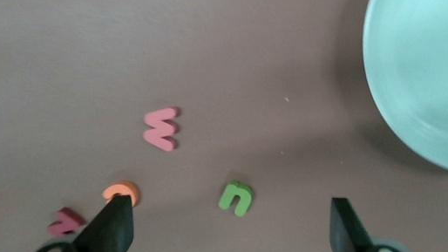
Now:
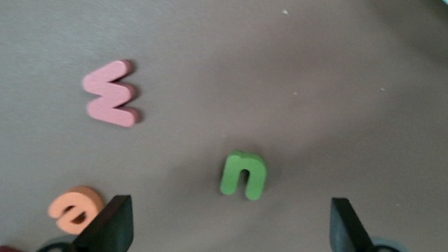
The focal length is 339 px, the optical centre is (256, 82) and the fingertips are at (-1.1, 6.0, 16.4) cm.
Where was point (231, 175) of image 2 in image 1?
[227, 197]
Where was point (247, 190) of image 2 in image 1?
[236, 209]
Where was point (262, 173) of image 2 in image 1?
[248, 200]
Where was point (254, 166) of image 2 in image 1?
[244, 194]
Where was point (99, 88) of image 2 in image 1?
[154, 123]
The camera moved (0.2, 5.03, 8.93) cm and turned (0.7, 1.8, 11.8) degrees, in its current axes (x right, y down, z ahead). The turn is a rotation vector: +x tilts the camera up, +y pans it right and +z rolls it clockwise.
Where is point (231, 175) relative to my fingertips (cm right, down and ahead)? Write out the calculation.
In image 1: (227, 197)
Lens distortion: small
Corrected for the turn = (227, 197) rotated by (-0.7, -1.8, -11.8) degrees = (241, 206)
Shift in y = 206 - 175 = 31 px
Pixels from centre = 206 - 82 = 124 px
Depth = (focal length * move down - pixels from centre * move ahead) / shift = (339 * 5.03 - 124 * 8.93) / 31 = (1705.17 - 1107.32) / 31 = 597.85 / 31 = 19.3 cm
Right of the camera = (x - centre x) * depth / focal length = (231 - 256) * 19.3 / 339 = -1.4 cm
Down from the camera = (y - centre y) * depth / focal length = (175 - 82) * 19.3 / 339 = 5.3 cm
Offset = (right, down, depth) - fingertips = (-1.4, 5.3, 19.3) - (-1.1, 6.0, 16.4) = (-0.3, -0.7, 2.9) cm
Would closing now pinch that exact spot? no
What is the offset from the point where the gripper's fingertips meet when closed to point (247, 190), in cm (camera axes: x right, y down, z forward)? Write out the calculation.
In image 1: (236, 209)
Lens distortion: small
Corrected for the turn = (236, 209) rotated by (-0.7, -1.8, -11.8) degrees = (252, 216)
Shift in y = 216 - 190 = 26 px
Pixels from centre = 216 - 82 = 134 px
Depth = (focal length * move down - pixels from centre * move ahead) / shift = (339 * 5.03 - 134 * 8.93) / 26 = (1705.17 - 1196.62) / 26 = 508.55 / 26 = 19.6 cm
Right of the camera = (x - centre x) * depth / focal length = (247 - 256) * 19.6 / 339 = -0.5 cm
Down from the camera = (y - centre y) * depth / focal length = (190 - 82) * 19.6 / 339 = 6.2 cm
Offset = (right, down, depth) - fingertips = (-0.5, 6.2, 19.6) - (-1.1, 6.0, 16.4) = (0.6, 0.2, 3.2) cm
Would closing now pinch that exact spot? no
